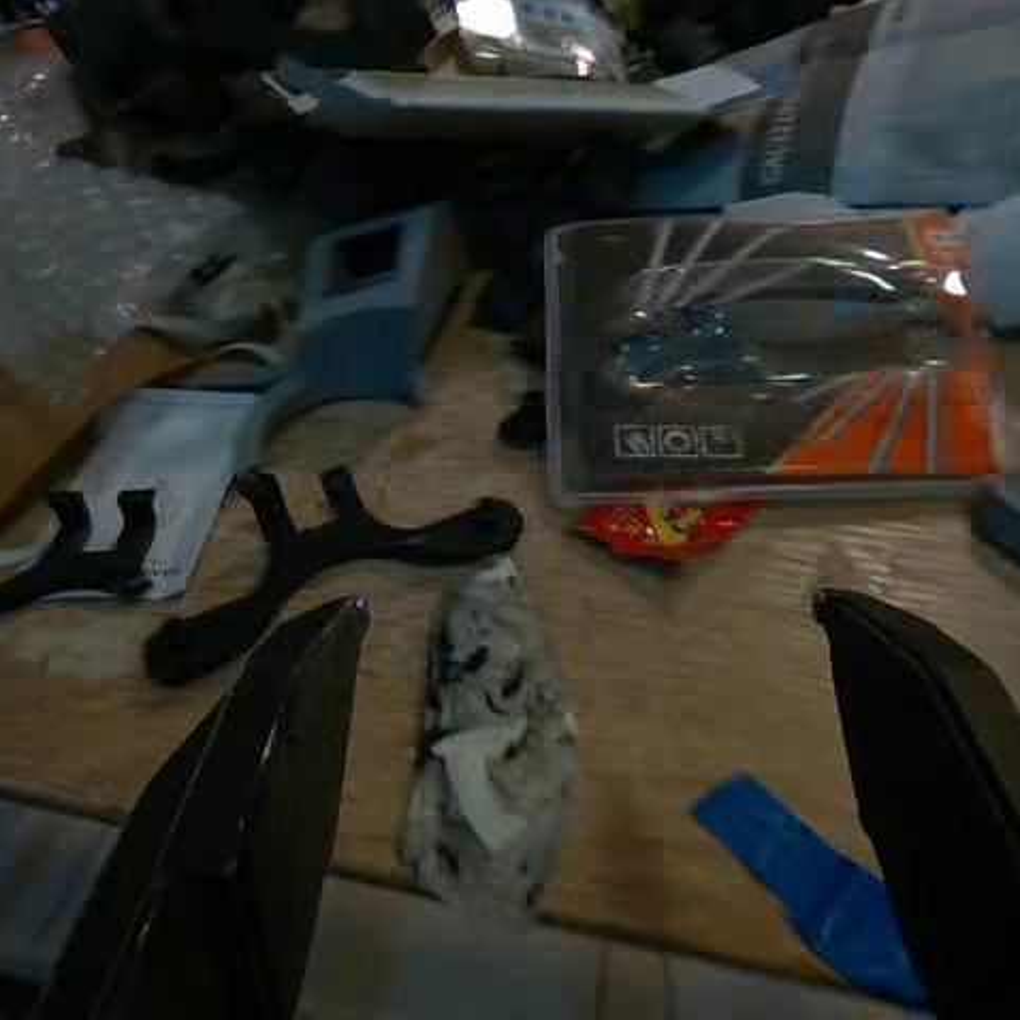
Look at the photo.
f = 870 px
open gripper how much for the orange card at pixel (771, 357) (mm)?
119mm

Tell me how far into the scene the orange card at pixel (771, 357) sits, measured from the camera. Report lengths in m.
0.241m

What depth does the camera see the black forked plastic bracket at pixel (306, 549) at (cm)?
21.2cm

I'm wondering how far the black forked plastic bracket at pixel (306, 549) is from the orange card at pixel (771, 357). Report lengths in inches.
5.3in

